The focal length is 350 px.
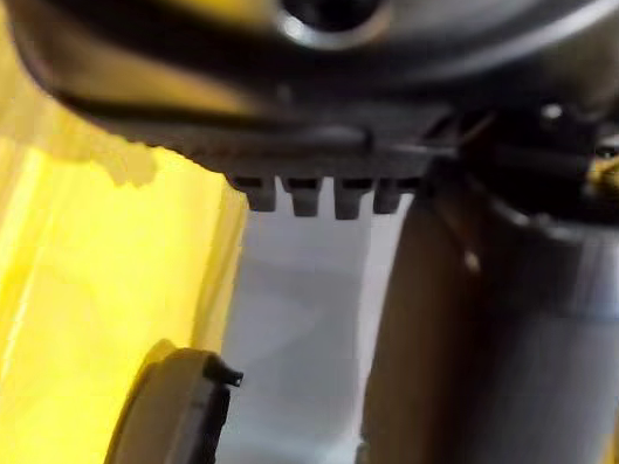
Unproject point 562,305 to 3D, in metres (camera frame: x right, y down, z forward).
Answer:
(0.030, 0.009, 0.039)

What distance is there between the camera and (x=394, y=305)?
6.6 cm

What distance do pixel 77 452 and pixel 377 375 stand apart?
0.24m

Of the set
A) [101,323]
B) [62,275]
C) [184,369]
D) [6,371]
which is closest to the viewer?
[6,371]

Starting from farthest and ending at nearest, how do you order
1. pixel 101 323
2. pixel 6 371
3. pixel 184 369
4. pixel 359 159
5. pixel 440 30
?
pixel 184 369 > pixel 101 323 > pixel 6 371 > pixel 359 159 > pixel 440 30

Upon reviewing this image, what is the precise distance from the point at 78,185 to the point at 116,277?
78mm

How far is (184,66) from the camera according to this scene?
46mm

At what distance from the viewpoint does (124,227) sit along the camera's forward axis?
248mm

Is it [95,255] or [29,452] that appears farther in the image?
[95,255]

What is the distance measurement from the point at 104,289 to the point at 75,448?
0.314 ft

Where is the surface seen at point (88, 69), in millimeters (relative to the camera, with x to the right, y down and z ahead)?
(-29, -21, 48)

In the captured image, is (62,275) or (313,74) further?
(62,275)

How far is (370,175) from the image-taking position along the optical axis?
0.08 metres

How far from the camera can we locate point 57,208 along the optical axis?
17.9cm

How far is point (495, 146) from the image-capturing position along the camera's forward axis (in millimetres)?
50

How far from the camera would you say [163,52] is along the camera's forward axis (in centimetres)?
4.5

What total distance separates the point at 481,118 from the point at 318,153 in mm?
27

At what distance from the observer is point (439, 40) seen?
0.138ft

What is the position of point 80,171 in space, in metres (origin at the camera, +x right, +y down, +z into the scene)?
(-0.121, -0.032, 0.194)

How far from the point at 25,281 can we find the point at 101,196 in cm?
6.9

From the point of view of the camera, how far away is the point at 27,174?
6.23 inches

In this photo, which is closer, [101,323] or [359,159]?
[359,159]

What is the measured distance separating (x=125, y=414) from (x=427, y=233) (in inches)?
12.15
